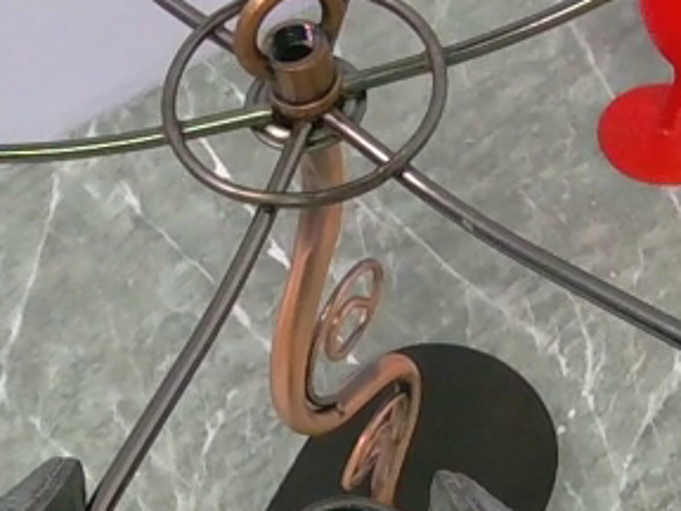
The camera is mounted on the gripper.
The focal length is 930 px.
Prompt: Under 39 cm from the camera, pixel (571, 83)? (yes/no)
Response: No.

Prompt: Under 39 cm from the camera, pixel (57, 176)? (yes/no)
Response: No.

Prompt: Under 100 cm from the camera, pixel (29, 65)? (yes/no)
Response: Yes.

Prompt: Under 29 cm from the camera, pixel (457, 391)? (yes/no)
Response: No.

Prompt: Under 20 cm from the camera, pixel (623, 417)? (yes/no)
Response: No.

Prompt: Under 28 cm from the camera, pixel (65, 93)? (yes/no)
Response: No.

